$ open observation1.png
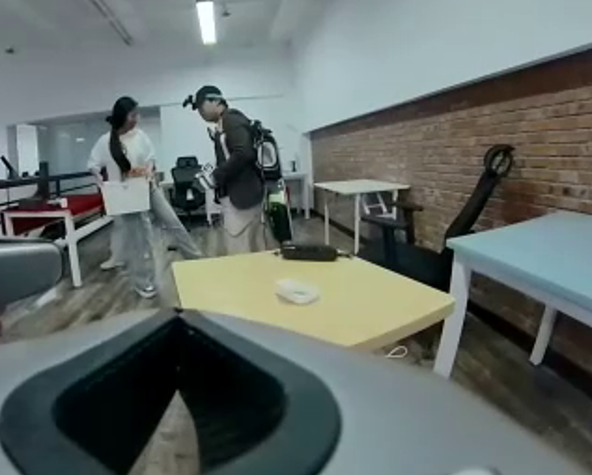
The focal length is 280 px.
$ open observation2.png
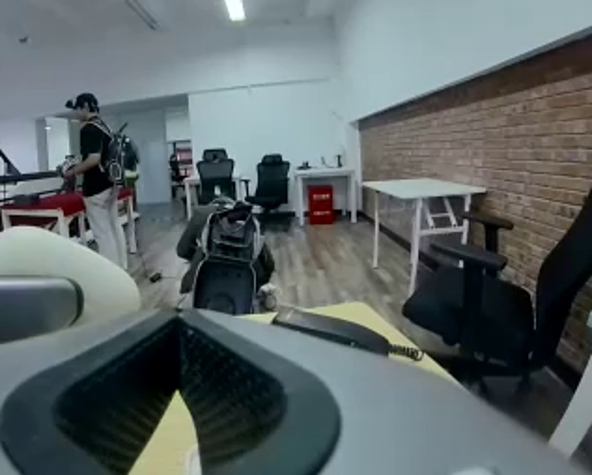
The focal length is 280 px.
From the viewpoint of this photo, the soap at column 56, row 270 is 0.1 m away.
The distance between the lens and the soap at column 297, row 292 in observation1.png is 0.7 m.
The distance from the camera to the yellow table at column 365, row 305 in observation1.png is 0.7 m.
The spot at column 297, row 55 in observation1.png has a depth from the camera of 4.2 m.
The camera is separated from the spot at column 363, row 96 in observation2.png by 3.4 m.
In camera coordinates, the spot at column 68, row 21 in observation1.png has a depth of 2.4 m.
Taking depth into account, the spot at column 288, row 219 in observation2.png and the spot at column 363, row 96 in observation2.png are 2.0 m apart.
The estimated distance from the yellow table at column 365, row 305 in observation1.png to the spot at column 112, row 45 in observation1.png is 5.6 m.
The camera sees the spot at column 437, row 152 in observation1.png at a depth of 2.1 m.
